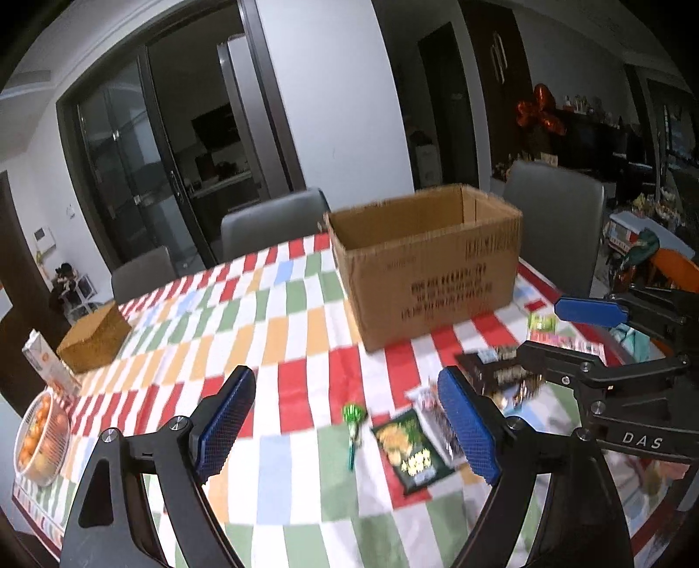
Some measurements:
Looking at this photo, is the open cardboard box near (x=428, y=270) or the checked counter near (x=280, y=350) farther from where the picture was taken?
That would be the checked counter.

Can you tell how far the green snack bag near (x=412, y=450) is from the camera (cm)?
It's 22.1 centimeters away.

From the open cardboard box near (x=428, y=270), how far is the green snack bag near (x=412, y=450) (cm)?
roughly 18.9 centimeters

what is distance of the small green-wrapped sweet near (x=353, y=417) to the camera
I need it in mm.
Close to 262 millimeters.

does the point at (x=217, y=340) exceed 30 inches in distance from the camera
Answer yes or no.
no

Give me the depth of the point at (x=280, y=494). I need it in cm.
The depth is 21.5 centimeters.

